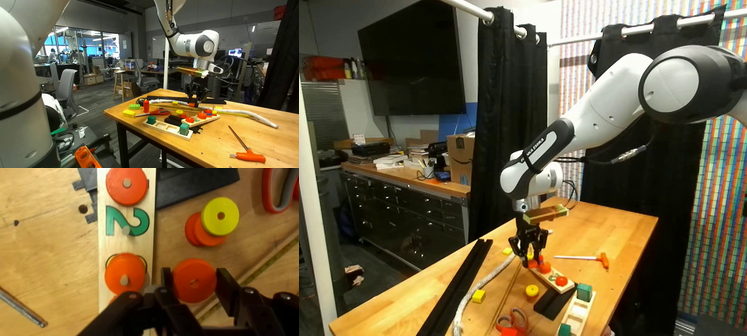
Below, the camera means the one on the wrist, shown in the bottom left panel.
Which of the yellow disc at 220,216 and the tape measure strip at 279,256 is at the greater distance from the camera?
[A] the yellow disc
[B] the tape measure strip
[B] the tape measure strip
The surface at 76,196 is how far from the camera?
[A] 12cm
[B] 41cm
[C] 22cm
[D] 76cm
[C] 22cm
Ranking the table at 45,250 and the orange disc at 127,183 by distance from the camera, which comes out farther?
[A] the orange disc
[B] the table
[B] the table
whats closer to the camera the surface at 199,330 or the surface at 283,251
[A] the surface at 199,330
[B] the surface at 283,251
[A] the surface at 199,330
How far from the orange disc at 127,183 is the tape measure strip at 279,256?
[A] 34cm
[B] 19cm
[B] 19cm
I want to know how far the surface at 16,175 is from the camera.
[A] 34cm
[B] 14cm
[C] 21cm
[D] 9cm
[C] 21cm
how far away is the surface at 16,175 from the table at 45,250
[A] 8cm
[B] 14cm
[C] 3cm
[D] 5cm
[A] 8cm
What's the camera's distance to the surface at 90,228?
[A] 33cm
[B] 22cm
[B] 22cm
